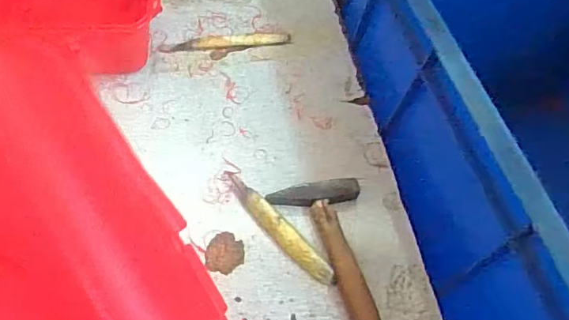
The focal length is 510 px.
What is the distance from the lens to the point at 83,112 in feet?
0.85

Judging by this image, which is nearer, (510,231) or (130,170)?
(130,170)

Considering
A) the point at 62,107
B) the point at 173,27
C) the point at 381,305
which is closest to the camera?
the point at 62,107

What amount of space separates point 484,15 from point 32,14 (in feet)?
2.88

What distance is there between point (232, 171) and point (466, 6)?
0.80 metres

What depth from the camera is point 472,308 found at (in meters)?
0.48

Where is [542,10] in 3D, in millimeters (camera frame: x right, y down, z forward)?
(448, -274, 1028)

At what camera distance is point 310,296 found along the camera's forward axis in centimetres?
48.5

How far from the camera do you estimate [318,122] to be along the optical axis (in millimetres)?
584

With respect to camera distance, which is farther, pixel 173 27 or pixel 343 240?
pixel 173 27

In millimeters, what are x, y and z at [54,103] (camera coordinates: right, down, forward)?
(-119, -29, 244)

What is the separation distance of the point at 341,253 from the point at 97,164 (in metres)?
0.29

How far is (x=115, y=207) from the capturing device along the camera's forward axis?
252 mm

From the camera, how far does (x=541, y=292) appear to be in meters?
0.41

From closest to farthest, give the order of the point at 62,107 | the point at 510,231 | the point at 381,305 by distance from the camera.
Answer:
the point at 62,107, the point at 510,231, the point at 381,305

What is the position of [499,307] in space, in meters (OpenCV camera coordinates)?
(0.157, 0.111, 0.452)

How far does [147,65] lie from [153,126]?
89mm

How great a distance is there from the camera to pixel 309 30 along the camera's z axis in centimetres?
65.7

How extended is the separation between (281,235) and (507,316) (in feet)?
0.59

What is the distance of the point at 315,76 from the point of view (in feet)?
2.04

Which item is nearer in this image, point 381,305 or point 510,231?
point 510,231

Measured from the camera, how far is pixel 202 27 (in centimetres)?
63.7

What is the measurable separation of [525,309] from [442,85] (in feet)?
0.63
